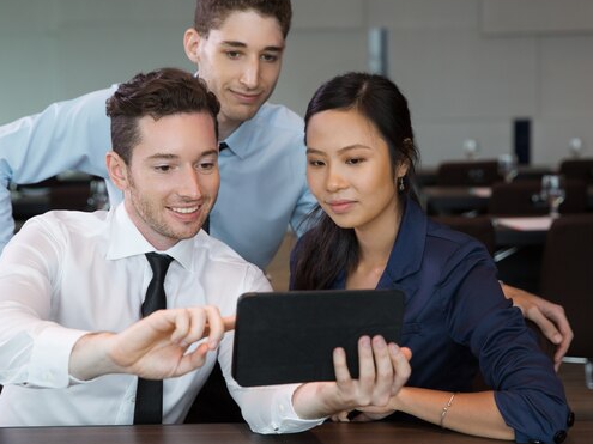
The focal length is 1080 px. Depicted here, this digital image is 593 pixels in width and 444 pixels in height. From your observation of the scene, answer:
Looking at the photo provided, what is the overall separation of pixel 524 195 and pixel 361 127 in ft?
9.07

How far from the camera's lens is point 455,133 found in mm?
9278

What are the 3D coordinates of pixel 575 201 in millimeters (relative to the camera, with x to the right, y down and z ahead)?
(1319, -96, 5095)

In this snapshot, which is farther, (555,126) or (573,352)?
(555,126)

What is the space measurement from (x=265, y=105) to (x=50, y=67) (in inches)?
256

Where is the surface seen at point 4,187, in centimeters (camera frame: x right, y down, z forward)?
(-76, -9, 279)

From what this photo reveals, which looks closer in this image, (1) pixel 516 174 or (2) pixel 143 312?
(2) pixel 143 312

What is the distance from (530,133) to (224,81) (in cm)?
711

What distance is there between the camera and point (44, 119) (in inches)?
107

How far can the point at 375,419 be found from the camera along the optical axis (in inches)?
76.6

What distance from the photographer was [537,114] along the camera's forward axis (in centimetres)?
929

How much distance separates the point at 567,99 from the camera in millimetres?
9306

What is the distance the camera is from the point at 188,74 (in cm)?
213

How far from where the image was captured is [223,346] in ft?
6.96

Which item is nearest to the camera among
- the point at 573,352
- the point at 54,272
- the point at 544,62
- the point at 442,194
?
the point at 54,272

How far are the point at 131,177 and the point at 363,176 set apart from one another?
463 mm

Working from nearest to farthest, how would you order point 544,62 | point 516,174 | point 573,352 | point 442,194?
point 573,352 < point 442,194 < point 516,174 < point 544,62

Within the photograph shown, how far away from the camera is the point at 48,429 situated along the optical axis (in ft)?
5.81

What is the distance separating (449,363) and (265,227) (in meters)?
0.80

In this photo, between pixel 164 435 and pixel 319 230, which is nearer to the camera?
pixel 164 435

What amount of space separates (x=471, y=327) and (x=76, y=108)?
4.00 ft

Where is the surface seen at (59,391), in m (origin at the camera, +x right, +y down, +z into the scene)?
(-0.45, 0.32, 2.05)

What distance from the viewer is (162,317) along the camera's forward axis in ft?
4.96
